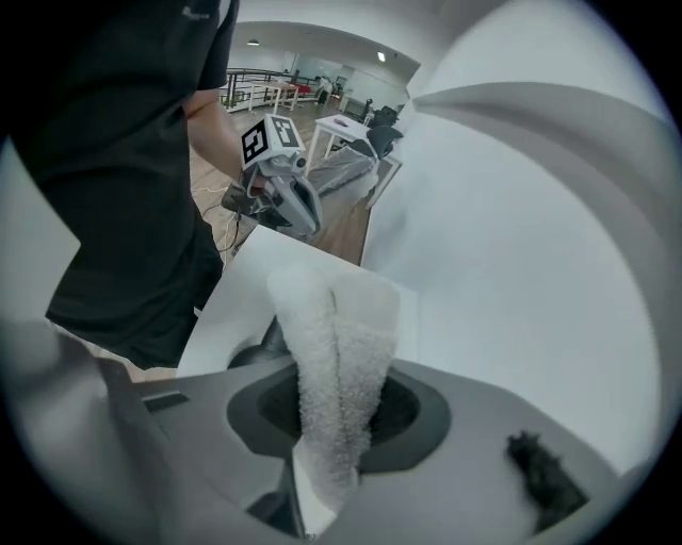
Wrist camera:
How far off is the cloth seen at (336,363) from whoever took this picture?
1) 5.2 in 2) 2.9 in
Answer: 2)
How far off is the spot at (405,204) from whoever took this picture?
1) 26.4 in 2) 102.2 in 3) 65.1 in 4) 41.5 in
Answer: 4)
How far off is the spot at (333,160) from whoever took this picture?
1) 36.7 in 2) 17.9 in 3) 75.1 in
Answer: 1)
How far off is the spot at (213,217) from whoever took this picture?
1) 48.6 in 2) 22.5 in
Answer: 1)
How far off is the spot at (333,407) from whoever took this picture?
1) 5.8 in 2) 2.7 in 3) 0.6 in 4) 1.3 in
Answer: 2)
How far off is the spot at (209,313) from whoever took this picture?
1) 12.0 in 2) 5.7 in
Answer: 1)
